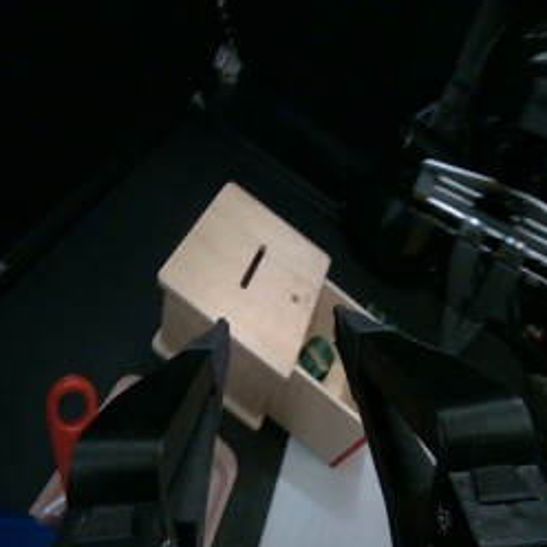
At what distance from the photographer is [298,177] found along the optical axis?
68.0cm

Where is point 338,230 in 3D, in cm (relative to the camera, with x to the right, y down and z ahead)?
(12.5, -6.2, 66.3)

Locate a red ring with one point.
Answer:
(71,409)

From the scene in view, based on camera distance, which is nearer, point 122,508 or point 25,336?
point 122,508

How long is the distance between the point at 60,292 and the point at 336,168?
52.1 cm

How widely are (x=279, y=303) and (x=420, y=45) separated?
17.38 inches

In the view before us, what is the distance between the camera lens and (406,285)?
65.5 cm

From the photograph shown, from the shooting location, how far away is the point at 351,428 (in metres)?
0.37

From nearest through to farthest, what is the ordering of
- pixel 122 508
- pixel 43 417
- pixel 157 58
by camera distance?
pixel 122 508
pixel 43 417
pixel 157 58

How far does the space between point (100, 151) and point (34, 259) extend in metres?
0.15

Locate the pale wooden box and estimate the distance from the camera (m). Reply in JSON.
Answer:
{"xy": [243, 287], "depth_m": 0.384}

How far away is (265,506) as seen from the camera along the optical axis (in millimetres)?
376

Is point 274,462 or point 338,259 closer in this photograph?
point 274,462

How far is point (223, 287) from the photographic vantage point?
368 mm

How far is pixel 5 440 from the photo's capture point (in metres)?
0.33

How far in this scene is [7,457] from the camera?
1.049 feet

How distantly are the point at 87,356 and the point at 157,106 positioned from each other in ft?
1.13

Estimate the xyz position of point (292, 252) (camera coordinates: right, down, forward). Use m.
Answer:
(0.023, -0.019, 0.431)

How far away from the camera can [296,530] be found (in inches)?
14.76
